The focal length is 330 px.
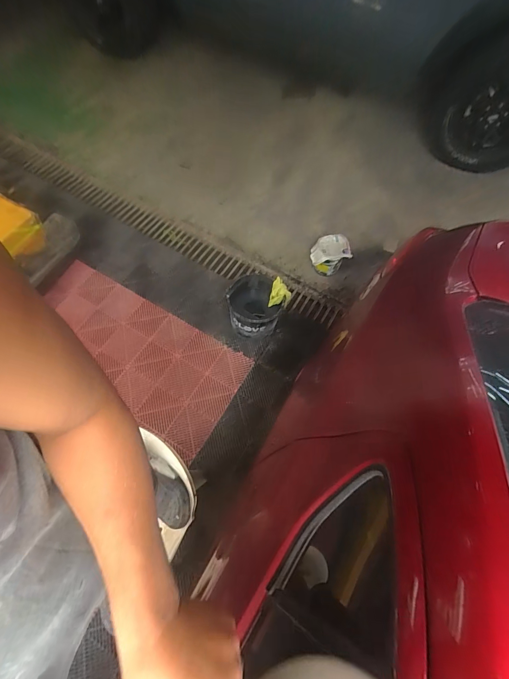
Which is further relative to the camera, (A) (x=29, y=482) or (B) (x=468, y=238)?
(B) (x=468, y=238)

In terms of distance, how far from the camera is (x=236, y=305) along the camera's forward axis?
2026mm

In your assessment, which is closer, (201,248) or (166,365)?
(166,365)

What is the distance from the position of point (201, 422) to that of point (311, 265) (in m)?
1.254

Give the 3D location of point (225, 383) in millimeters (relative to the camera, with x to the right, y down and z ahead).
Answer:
(-167, 253, 1903)

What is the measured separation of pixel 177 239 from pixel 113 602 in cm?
265.7

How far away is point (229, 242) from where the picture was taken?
2.446 metres

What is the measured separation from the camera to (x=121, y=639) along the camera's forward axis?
27.4cm

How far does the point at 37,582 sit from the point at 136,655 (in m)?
0.114

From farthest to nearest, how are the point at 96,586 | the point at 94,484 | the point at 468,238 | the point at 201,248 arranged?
the point at 201,248 > the point at 468,238 > the point at 96,586 > the point at 94,484

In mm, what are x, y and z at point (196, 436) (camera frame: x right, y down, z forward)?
(-312, 519, 1772)

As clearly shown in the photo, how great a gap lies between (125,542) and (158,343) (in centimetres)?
176.0

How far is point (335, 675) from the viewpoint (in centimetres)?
32.6

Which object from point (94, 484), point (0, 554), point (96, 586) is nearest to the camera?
point (0, 554)

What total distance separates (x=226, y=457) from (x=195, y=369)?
53.4cm

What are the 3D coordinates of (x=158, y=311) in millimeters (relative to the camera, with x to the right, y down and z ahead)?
(-609, -175, 2090)

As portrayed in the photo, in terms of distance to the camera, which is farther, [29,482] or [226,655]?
[29,482]

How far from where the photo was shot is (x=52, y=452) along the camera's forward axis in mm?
335

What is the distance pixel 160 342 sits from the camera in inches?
78.92

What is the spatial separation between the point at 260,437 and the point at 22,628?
1.494 metres

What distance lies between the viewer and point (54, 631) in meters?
0.354

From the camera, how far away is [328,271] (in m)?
2.207

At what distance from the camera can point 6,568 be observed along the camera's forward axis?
0.264m
